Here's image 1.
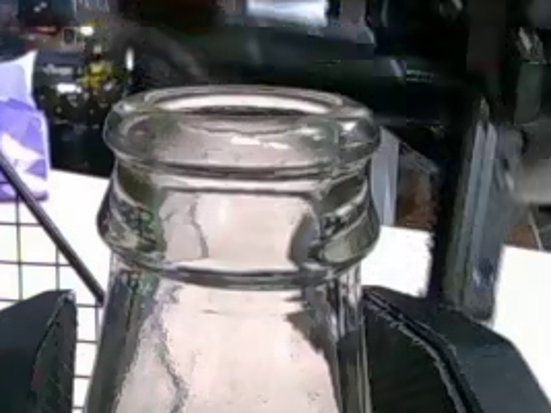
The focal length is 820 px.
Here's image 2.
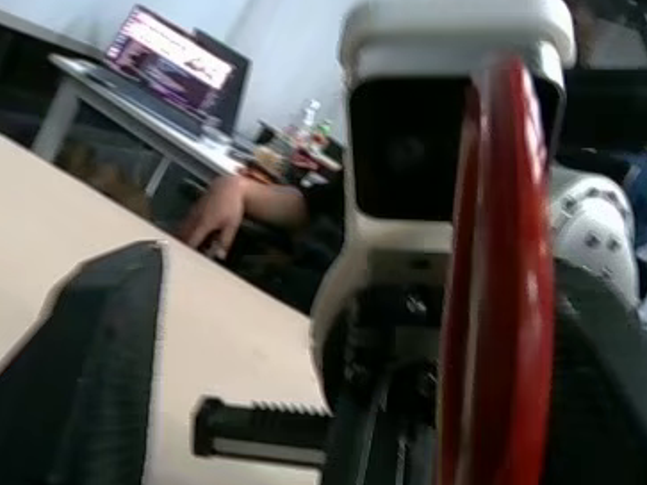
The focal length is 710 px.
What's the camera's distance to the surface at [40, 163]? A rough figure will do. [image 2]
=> Approx. 23 inches.
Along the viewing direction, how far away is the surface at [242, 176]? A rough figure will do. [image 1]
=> Approx. 3 inches.
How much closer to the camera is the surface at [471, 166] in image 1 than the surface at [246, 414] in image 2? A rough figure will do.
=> 3 inches.
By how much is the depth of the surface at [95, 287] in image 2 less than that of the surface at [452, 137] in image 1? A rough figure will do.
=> 3 inches.
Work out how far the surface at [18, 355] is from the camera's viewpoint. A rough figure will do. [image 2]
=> Approx. 3 inches.
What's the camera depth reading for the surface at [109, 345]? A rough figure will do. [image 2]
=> Approx. 3 inches.
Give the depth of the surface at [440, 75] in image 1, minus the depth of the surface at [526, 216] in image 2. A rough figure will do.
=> 3 inches.
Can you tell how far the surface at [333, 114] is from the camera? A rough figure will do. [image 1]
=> Approx. 4 inches.
